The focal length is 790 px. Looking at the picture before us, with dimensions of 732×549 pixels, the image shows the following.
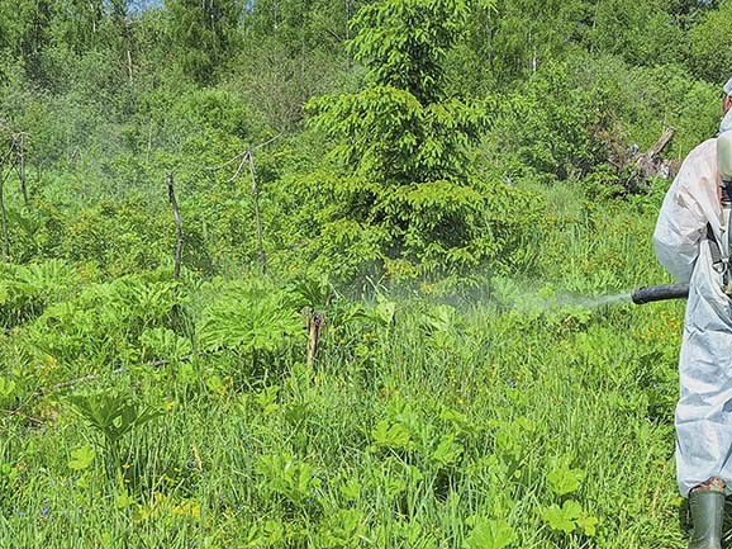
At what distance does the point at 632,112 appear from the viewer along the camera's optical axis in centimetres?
1969

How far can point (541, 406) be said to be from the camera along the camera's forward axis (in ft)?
14.2

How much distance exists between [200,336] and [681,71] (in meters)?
34.2

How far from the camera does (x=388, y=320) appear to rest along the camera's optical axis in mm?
5501

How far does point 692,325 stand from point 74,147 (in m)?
21.3

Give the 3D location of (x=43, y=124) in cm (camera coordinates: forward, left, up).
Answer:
(2293, 932, 432)

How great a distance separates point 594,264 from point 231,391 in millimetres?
5063

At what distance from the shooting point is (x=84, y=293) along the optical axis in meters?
6.07

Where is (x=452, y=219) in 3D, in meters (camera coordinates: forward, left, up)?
(7.44, -0.81, 0.50)

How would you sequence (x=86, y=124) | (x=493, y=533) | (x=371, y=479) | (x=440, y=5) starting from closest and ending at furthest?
(x=493, y=533) → (x=371, y=479) → (x=440, y=5) → (x=86, y=124)

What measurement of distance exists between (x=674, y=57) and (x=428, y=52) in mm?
39021

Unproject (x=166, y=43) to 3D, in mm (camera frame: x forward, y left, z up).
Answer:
(41685, 10432, 12027)

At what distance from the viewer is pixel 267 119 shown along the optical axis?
24.5 meters

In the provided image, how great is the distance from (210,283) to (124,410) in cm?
409

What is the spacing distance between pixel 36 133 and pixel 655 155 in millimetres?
16295

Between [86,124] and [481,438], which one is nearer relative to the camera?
[481,438]

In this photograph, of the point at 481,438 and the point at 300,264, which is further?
the point at 300,264

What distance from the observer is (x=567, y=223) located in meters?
9.94

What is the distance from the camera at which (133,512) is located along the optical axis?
10.4 ft

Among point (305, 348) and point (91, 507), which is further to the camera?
point (305, 348)

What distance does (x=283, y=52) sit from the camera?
30.5 m

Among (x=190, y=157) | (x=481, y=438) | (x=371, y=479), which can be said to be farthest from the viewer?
(x=190, y=157)

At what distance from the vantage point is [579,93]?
16.0 metres
